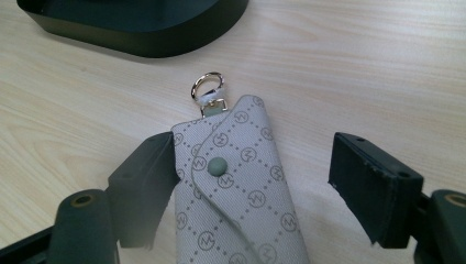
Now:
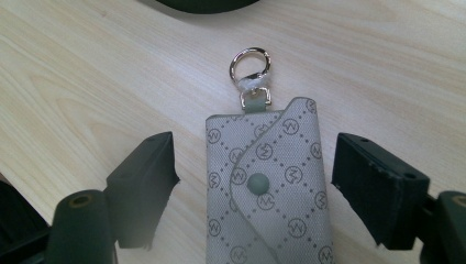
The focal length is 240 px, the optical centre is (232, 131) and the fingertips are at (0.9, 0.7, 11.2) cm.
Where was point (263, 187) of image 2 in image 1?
[222, 169]
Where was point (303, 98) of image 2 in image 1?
[250, 96]
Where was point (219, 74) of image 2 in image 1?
[183, 98]
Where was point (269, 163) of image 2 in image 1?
[226, 148]
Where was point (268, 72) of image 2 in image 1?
[222, 87]
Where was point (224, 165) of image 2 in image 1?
[187, 160]
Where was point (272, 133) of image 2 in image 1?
[225, 124]
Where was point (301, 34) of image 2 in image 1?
[247, 59]
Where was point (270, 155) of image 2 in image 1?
[226, 142]
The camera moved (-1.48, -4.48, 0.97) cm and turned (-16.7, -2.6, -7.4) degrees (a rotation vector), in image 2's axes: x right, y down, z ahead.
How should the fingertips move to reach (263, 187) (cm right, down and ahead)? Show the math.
Match in image 1: (222, 169)
Lens distortion: small
Without the rotation = (222, 169) rotated by (16.7, 2.6, 7.4) degrees = (233, 98)
Shift in y = 98 - 187 = -89 px
Pixels from centre = 98 - 131 = -33 px
Depth = (focal length * move down - pixels from centre * move ahead) / shift = (240 * (-4.48) - (-33) * 0.97) / (-89) = (-1075.2 - (-32.01)) / (-89) = -1043.19 / (-89) = 11.7 cm
Right of the camera = (x - centre x) * depth / focal length = (263 - 232) * 11.7 / 240 = 1.5 cm
Down from the camera = (y - centre y) * depth / focal length = (187 - 131) * 11.7 / 240 = 2.7 cm
From the fingertips = (right, down, depth) - fingertips = (1.5, 2.7, 11.7) - (0.9, 0.7, 11.2) = (0.6, 2.0, 0.5) cm
Between the fingers? no
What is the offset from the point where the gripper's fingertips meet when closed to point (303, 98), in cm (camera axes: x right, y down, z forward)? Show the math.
Match in image 1: (250, 96)
Lens distortion: small
Without the rotation = (250, 96) rotated by (16.7, 2.6, 7.4) degrees = (273, 23)
Shift in y = 23 - 98 = -75 px
Pixels from centre = 23 - 131 = -108 px
Depth = (focal length * move down - pixels from centre * move ahead) / shift = (240 * (-4.48) - (-108) * 0.97) / (-75) = (-1075.2 - (-104.76)) / (-75) = -970.44 / (-75) = 12.9 cm
Right of the camera = (x - centre x) * depth / focal length = (303 - 232) * 12.9 / 240 = 3.8 cm
Down from the camera = (y - centre y) * depth / focal length = (98 - 131) * 12.9 / 240 = -1.8 cm
From the fingertips = (right, down, depth) - fingertips = (3.8, -1.8, 12.9) - (0.9, 0.7, 11.2) = (2.9, -2.5, 1.7) cm
Between the fingers? no
